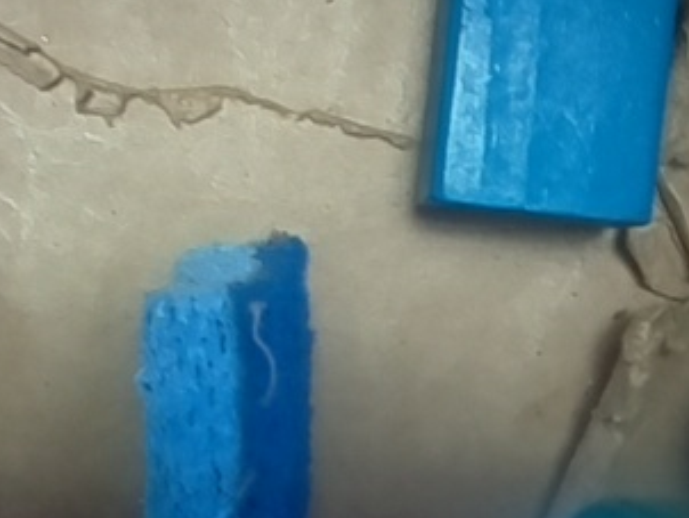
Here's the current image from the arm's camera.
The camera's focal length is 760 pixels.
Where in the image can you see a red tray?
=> There isn't a red tray in this view.
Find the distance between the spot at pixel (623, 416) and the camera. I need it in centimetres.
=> ~11.8 cm
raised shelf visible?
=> No
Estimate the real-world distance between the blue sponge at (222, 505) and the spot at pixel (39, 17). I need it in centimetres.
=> ~7.4 cm
